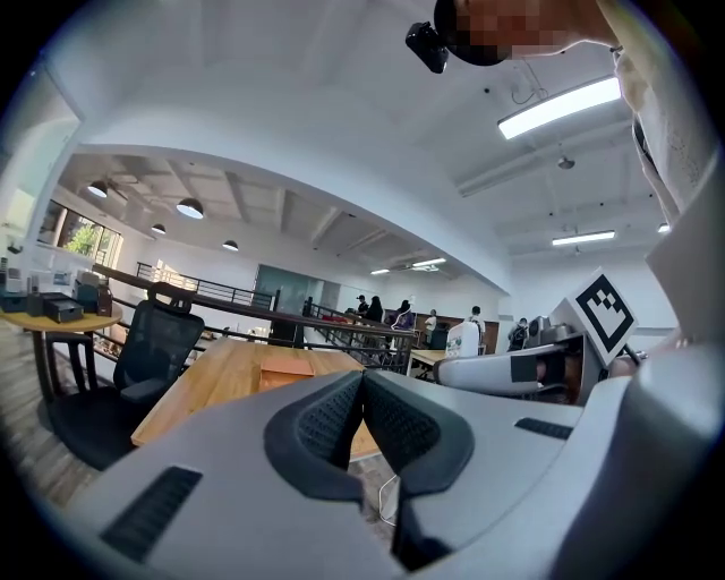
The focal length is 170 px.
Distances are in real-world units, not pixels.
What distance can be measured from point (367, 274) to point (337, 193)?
7196 mm

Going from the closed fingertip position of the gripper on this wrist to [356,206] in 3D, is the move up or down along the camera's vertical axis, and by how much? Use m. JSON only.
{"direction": "up", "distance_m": 1.110}

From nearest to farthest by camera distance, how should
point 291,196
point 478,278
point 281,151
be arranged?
1. point 281,151
2. point 478,278
3. point 291,196

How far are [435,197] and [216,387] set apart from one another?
12.534ft

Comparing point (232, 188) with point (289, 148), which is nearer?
point (289, 148)

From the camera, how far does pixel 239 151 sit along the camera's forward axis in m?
1.346

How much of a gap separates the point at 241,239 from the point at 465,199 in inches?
344.85

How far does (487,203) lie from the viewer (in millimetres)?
3448

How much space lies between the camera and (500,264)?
4258 mm

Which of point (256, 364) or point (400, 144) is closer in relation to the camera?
point (256, 364)

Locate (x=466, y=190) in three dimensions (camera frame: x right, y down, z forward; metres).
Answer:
(2.319, -2.222, 3.217)

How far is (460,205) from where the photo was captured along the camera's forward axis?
3.330 metres

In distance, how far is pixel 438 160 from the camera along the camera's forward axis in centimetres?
290.4

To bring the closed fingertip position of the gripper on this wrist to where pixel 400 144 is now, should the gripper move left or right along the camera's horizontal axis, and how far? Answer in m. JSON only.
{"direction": "right", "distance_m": 0.662}

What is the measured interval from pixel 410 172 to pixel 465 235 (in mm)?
1788

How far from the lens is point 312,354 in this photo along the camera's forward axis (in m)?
1.530

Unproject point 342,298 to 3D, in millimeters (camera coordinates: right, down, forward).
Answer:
(-1001, 459, 8208)

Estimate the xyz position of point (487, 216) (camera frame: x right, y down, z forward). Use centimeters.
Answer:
(339.1, -197.3, 387.3)

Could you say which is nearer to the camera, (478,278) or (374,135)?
(374,135)

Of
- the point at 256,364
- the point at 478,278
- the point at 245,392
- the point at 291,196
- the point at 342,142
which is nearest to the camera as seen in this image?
the point at 245,392

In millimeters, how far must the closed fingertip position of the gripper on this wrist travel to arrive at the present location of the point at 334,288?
8759

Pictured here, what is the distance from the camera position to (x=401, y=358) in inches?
100.11

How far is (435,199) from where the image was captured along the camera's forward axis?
114.57 inches

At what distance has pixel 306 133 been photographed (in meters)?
1.742

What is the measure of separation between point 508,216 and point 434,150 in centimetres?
278.1

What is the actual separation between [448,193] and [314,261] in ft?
22.582

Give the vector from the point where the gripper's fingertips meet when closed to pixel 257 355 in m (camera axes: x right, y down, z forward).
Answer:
(-0.817, 0.454, 1.034)
